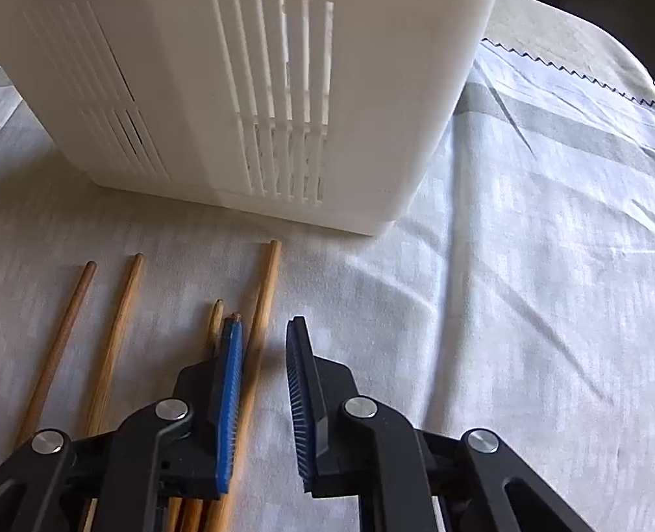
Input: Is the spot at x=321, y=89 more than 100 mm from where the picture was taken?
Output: no
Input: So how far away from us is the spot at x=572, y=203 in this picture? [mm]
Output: 166
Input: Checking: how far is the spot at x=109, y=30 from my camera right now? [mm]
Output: 69
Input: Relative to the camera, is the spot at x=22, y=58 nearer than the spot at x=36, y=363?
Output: yes
